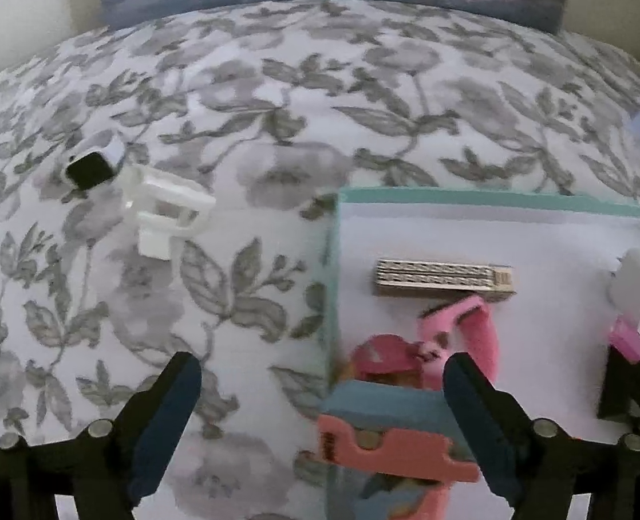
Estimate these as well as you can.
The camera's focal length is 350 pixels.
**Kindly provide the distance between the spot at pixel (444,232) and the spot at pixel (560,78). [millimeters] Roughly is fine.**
252 millimetres

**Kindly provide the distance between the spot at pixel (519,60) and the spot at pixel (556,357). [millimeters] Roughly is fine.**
285 millimetres

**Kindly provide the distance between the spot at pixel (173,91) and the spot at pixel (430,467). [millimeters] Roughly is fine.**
333 millimetres

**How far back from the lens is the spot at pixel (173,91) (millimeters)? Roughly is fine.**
273 millimetres

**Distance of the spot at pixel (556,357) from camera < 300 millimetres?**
yes

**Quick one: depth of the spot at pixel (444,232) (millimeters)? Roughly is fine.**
202 millimetres

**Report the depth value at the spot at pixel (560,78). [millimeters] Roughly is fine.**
264 millimetres

